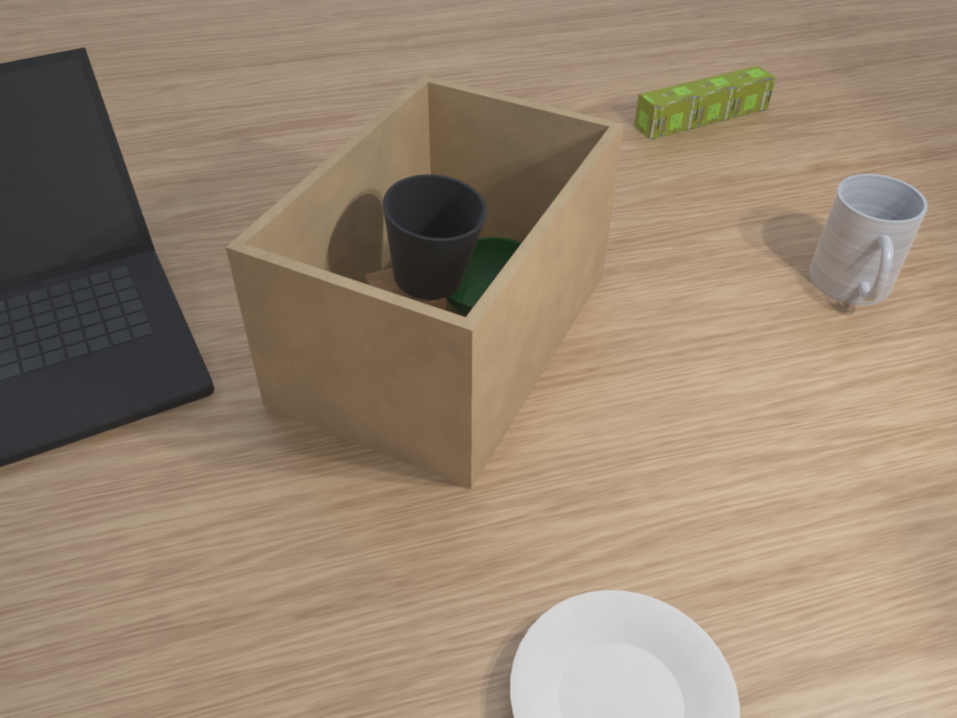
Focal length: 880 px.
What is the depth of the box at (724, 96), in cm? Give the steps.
Actual size ~ 19.0 cm
Edge pixels: (635, 119), (774, 84)
Size in the image = sqrt((774 - 635)**2 + (119 - 84)**2) = 143 px
Distance = focal length * actual size / size in the image = 880 * 19.0 / 143 = 116.9 cm
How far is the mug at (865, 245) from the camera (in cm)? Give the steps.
Actual size ~ 12.6 cm
Edge pixels: (846, 302), (889, 177)
Size in the image = sqrt((889 - 846)**2 + (302 - 177)**2) = 132 px
Distance = focal length * actual size / size in the image = 880 * 12.6 / 132 = 84.0 cm
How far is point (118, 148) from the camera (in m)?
0.863
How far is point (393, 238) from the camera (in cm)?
72.1
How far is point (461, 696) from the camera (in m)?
0.574
